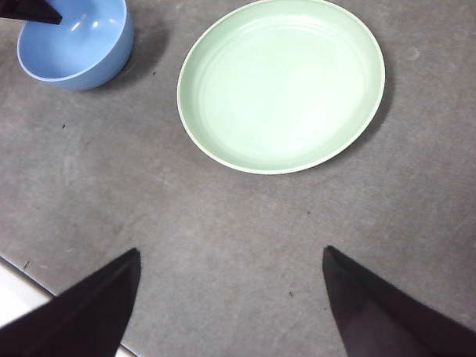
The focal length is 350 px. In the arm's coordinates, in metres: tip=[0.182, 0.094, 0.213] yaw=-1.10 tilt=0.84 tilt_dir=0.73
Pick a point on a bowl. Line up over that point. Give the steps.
Bowl: pixel (76, 41)
Spot straight below the gripper: (293, 304)
Error right in the image ≈ -0.249 m
Error up in the image ≈ 0.313 m
Image right, in the arm's axes = (cos(yaw), sin(yaw)) = (cos(-1.10), sin(-1.10)) = (0.454, -0.891)
Image up, in the arm's axes = (-sin(yaw), cos(yaw)) = (0.891, 0.454)
Move = error right × image right + error up × image up = -0.249 × (0.454, -0.891) + 0.313 × (0.891, 0.454) = (0.166, 0.364) m
Target = tip + move = (0.182, 0.094) + (0.166, 0.364) = (0.348, 0.458) m
Length of the move = √(0.166² + 0.364²) = 0.400 m
Lined up before moving (within 0.02 m)? 0.400 ≥ 0.02, so no
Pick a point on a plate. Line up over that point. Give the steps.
Plate: pixel (280, 81)
Spot straight below the gripper: (293, 304)
Error right in the image ≈ 0.002 m
Error up in the image ≈ 0.218 m
Image right, in the arm's axes = (cos(yaw), sin(yaw)) = (cos(-1.10), sin(-1.10)) = (0.454, -0.891)
Image up, in the arm's axes = (-sin(yaw), cos(yaw)) = (0.891, 0.454)
Move = error right × image right + error up × image up = 0.002 × (0.454, -0.891) + 0.218 × (0.891, 0.454) = (0.195, 0.097) m
Target = tip + move = (0.182, 0.094) + (0.195, 0.097) = (0.377, 0.191) m
Length of the move = √(0.195² + 0.097²) = 0.218 m
Lined up before moving (within 0.02 m)? 0.218 ≥ 0.02, so no
